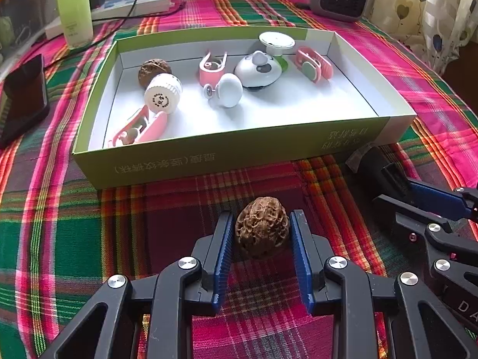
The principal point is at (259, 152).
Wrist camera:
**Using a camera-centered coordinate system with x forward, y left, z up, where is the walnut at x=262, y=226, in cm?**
(10.1, 0.0, -3.0)

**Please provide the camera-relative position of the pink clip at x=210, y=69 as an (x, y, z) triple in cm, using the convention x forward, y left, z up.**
(20.1, 4.5, 7.9)

